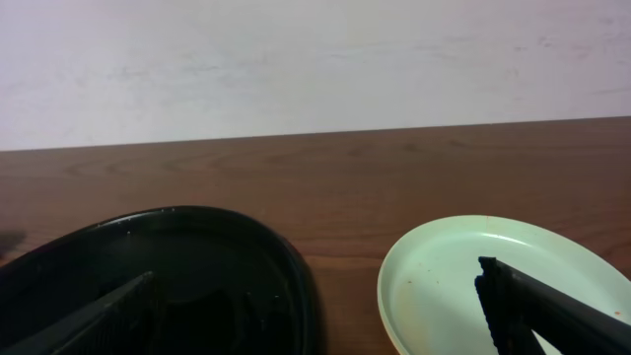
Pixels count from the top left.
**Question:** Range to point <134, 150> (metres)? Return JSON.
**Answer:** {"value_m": 0.626}

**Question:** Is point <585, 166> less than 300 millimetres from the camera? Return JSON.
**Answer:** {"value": false}

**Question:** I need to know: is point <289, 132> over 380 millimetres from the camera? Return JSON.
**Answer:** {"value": true}

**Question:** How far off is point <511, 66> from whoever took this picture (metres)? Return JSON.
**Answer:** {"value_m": 0.534}

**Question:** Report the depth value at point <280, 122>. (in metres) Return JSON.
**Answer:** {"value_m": 0.610}

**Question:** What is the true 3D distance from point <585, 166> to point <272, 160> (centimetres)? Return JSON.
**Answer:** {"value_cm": 45.4}

